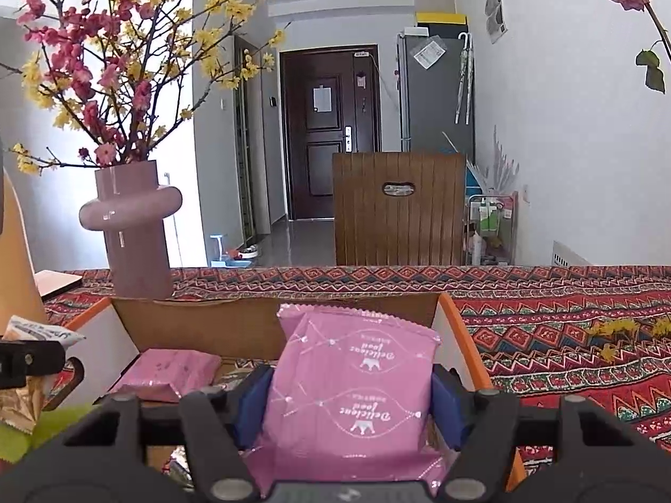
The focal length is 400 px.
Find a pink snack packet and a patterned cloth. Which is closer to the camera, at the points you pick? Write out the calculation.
Pink snack packet: at (350, 396), depth ≈ 11.6 cm
Patterned cloth: at (616, 375), depth ≈ 30.1 cm
Comparison: 11.6 < 30.1
Answer: pink snack packet
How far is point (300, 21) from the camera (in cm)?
385.9
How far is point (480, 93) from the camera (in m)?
2.495
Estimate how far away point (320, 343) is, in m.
0.127
